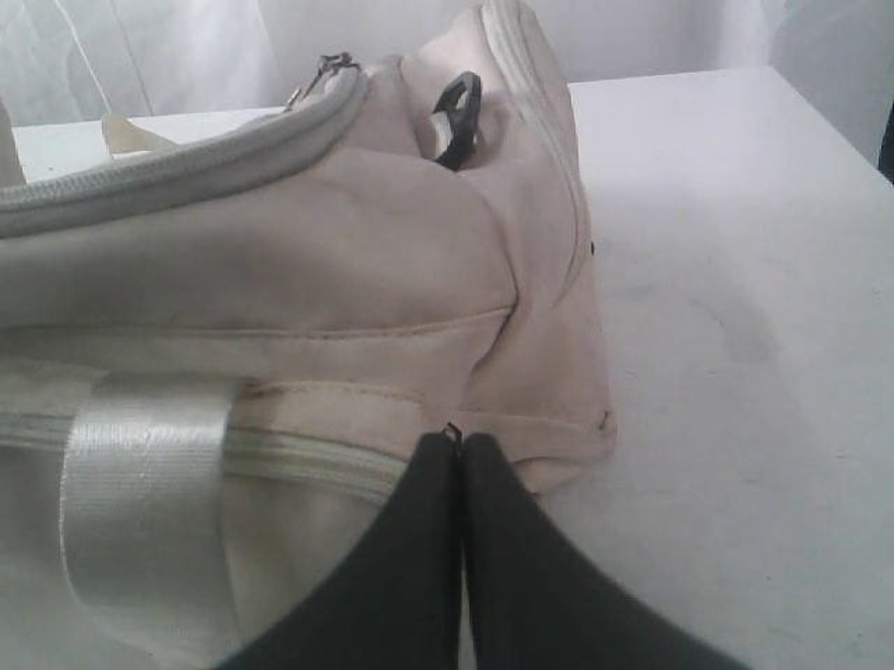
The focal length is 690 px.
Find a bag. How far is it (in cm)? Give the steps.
Pixel: (271, 300)
Endpoints: (191, 145), (351, 537)
Size in the image = √((351 - 191)² + (537 - 145)²) = 423 px
Physical size ≈ 9.8 cm
Depth = focal length · physical size / size in the image = 690 · 9.8 / 423 = 16.0 cm
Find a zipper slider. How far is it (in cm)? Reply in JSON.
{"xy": [330, 66], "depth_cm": 24.8}
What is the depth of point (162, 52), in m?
0.751
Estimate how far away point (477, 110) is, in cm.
24.0
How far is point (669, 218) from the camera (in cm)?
47.8
